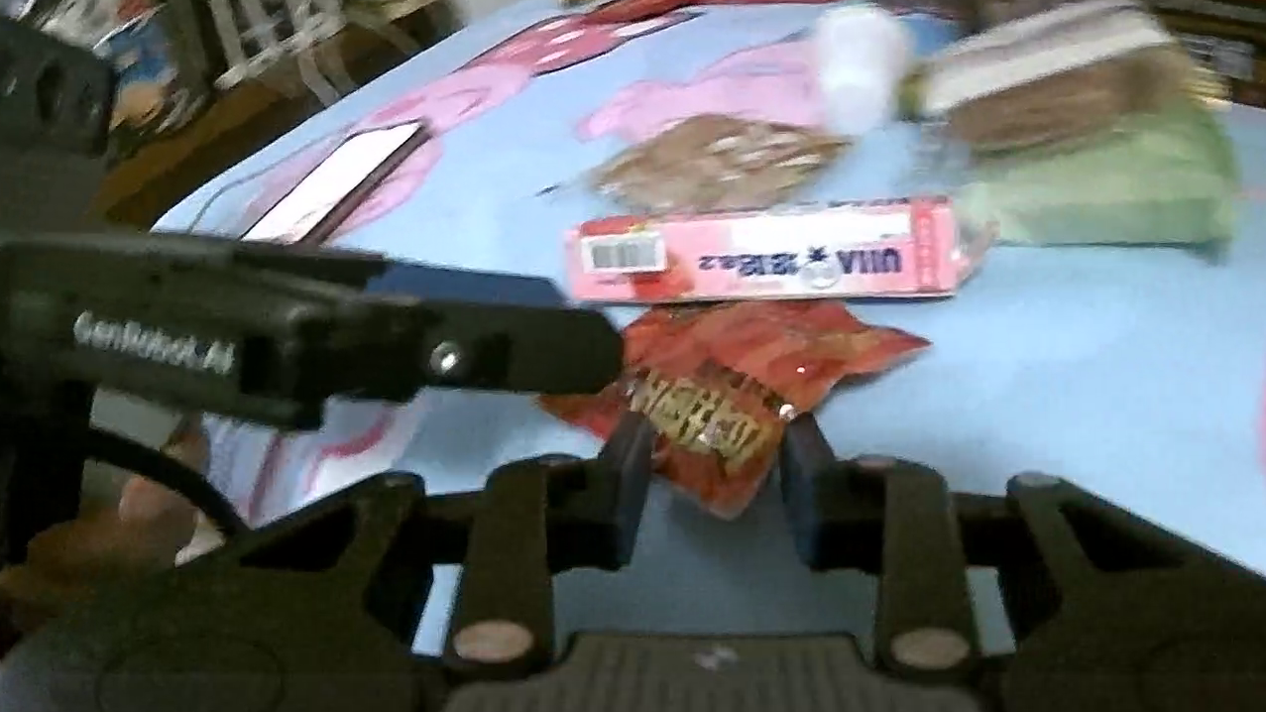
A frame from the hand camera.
Is the pink box at pixel <870, 247> small enough across to fit between gripper fingers set to 58 mm?
Answer:
yes
Down or up in the picture: which way must the crinkled red foil snack packet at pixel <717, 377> go to end up at the pink box at pixel <870, 247>?
Answer:
up
